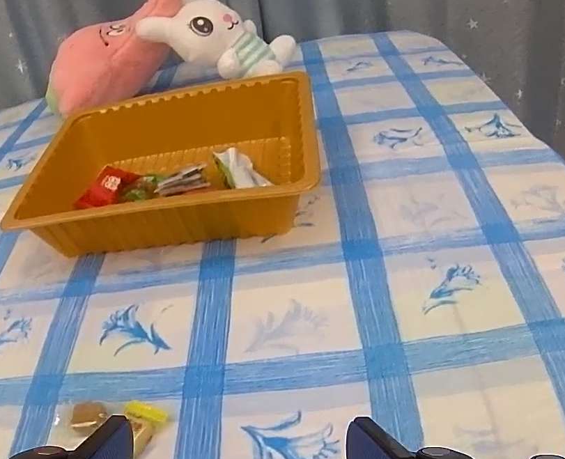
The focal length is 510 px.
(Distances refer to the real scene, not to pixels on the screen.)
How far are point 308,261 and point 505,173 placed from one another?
0.704 ft

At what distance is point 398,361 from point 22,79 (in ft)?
2.86

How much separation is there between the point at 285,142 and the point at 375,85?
182mm

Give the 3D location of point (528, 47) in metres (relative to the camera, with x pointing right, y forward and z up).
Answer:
(0.467, 0.872, 0.358)

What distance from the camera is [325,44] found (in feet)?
2.66

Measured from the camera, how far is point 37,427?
0.30 m

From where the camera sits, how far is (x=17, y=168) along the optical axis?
24.78 inches

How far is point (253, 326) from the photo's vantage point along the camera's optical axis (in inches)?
13.96

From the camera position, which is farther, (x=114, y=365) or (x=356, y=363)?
(x=114, y=365)

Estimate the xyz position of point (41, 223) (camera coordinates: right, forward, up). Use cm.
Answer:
(-19.3, 38.9, 0.9)

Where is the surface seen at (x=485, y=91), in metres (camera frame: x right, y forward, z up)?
(0.252, 0.599, 0.176)

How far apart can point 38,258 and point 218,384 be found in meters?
0.25

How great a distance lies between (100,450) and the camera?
9.5cm

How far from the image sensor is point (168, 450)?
0.925ft

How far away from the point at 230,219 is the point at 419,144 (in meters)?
0.22

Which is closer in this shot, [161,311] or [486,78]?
[161,311]

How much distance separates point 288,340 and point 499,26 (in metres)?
0.80

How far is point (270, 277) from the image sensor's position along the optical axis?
392 mm

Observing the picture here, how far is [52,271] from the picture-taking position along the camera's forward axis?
0.44 m

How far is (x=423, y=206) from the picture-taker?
0.43 m

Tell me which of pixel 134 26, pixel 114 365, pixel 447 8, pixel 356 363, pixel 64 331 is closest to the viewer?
pixel 356 363

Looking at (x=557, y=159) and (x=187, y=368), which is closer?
(x=187, y=368)

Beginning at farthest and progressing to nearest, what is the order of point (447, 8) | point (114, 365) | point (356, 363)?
point (447, 8), point (114, 365), point (356, 363)
